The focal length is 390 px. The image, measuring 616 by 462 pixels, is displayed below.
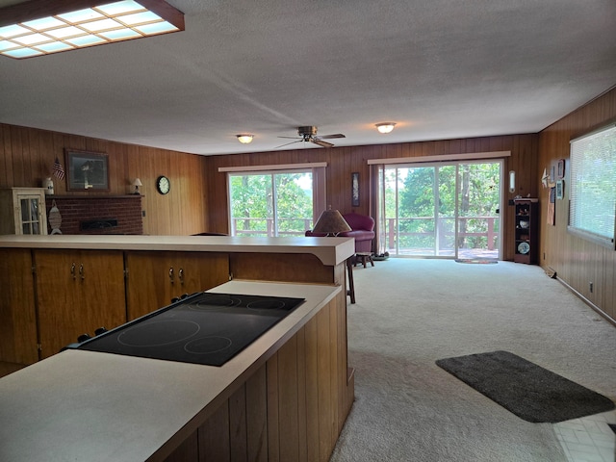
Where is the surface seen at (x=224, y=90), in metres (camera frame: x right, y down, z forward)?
(-0.78, -1.32, 3.64)

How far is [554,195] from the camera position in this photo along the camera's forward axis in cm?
575

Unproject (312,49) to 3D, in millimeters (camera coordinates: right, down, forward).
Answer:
(30, -1241, 2645)

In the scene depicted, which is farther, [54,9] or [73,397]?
[54,9]

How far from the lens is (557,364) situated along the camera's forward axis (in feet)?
9.39

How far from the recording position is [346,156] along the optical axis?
8188mm

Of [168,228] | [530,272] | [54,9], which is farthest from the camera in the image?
[168,228]

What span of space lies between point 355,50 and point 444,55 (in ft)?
2.19

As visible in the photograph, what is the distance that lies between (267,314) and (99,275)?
1.49 meters

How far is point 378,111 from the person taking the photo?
4.68 metres

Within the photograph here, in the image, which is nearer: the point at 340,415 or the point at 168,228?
the point at 340,415

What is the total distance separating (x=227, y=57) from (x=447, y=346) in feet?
9.37

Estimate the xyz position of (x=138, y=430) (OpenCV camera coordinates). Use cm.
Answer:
(-33, 38, 74)

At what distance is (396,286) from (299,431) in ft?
13.3

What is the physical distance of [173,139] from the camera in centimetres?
654

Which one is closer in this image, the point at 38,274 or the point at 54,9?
the point at 54,9

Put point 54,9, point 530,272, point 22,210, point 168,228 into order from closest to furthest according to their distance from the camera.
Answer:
point 54,9 < point 22,210 < point 530,272 < point 168,228

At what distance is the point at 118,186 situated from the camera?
677cm

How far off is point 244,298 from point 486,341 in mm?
2503

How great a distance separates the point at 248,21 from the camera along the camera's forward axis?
7.22 ft

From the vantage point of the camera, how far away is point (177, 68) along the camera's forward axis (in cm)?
297

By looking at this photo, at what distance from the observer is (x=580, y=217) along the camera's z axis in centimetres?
466

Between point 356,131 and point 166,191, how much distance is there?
4.16m
